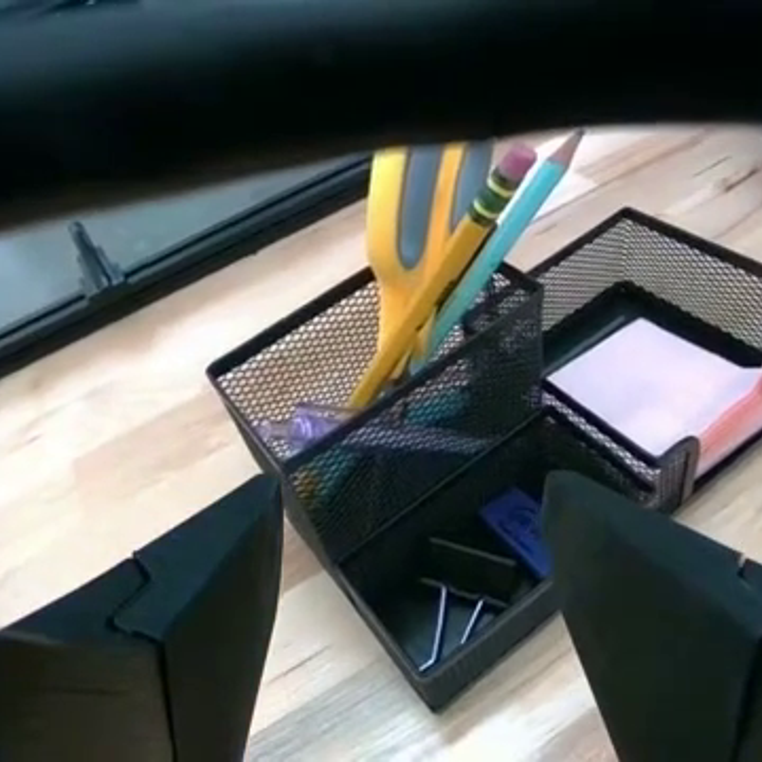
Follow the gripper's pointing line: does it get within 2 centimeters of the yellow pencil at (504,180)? No.
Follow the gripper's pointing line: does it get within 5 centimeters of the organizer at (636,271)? No.
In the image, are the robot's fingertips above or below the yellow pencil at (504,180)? The robot's fingertips appear below the yellow pencil at (504,180) in the image.
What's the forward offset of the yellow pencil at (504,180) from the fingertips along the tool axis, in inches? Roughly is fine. The yellow pencil at (504,180) is 3 inches ahead.
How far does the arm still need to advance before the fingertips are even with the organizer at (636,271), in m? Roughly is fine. About 0.23 meters, forward only.
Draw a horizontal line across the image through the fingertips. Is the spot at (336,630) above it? No.
